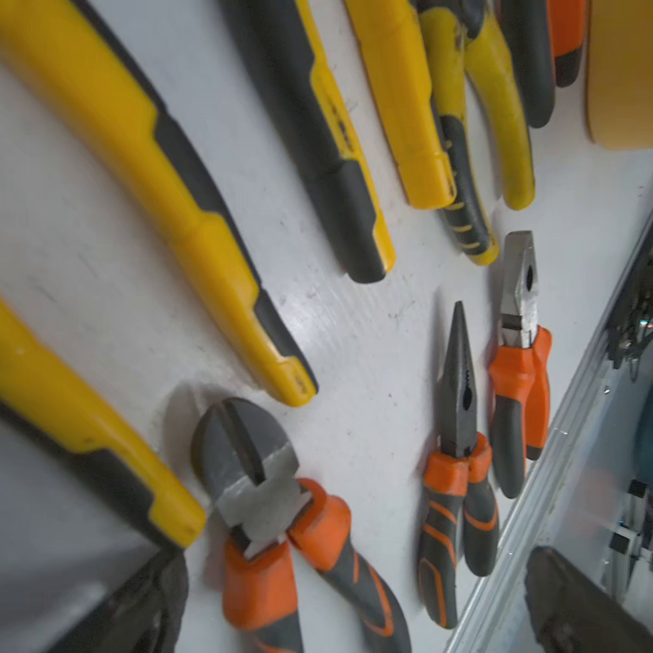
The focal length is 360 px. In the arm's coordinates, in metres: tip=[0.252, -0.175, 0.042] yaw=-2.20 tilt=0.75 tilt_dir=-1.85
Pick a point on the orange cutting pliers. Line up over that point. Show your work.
Orange cutting pliers: pixel (263, 509)
Going straight down, the gripper lands at: (298, 522)
Error right in the image ≈ -0.010 m
Error up in the image ≈ 0.009 m
Image right, in the arm's axes = (cos(yaw), sin(yaw)) = (cos(-2.20), sin(-2.20)) = (-0.589, -0.808)
Image up, in the arm's axes = (-sin(yaw), cos(yaw)) = (0.808, -0.589)
Move = error right * image right + error up * image up = -0.010 * (-0.589, -0.808) + 0.009 * (0.808, -0.589) = (0.013, 0.003) m
New position = tip + move = (0.252, -0.175) + (0.013, 0.003) = (0.265, -0.172) m
Distance to move = sqrt(0.013^2 + 0.003^2) = 0.013 m
Lined up before moving (within 0.02 m)? 0.013 < 0.02, so yes
